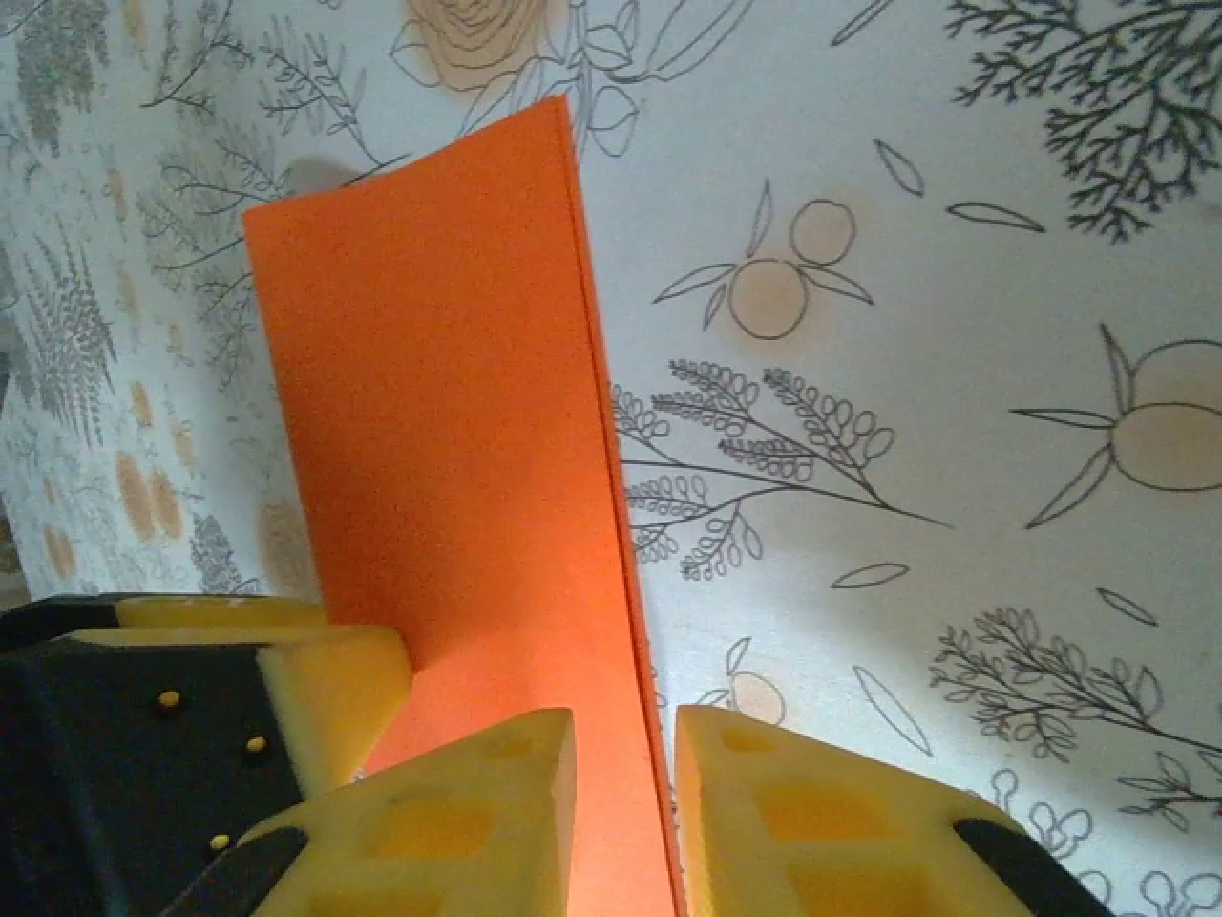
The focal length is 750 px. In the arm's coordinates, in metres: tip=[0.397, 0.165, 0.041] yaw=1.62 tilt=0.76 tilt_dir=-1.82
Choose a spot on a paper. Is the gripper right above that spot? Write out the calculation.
Paper: pixel (440, 381)
Where the gripper would land: (749, 657)
Gap right in the picture ≈ -0.066 m
Gap up in the picture ≈ 0.037 m
Picture right, in the arm's axes = (cos(yaw), sin(yaw)) = (cos(1.62), sin(1.62)) = (-0.049, 0.999)
Picture up, in the arm's axes = (-sin(yaw), cos(yaw)) = (-0.999, -0.049)
Move = gap right * picture right + gap up * picture up = -0.066 * (-0.049, 0.999) + 0.037 * (-0.999, -0.049) = (-0.034, -0.068) m
Target = tip + move = (0.397, 0.165) + (-0.034, -0.068) = (0.363, 0.097) m
Length of the move = sqrt((-0.034)^2 + (-0.068)^2) = 0.076 m
Lined up (within 0.02 m)? 0.076 >= 0.02, so no
